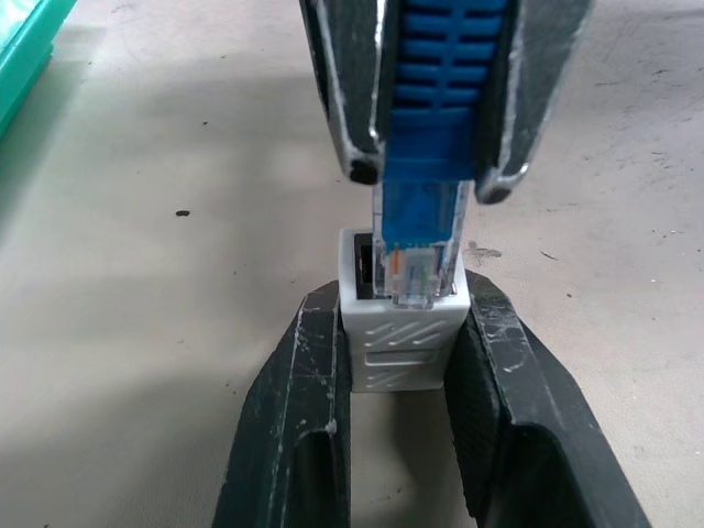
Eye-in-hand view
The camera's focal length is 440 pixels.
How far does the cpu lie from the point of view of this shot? Not in view.
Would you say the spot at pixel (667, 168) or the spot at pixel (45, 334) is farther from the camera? The spot at pixel (667, 168).
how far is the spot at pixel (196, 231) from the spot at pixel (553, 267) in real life ~9.3 centimeters.
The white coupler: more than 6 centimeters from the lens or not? Yes.
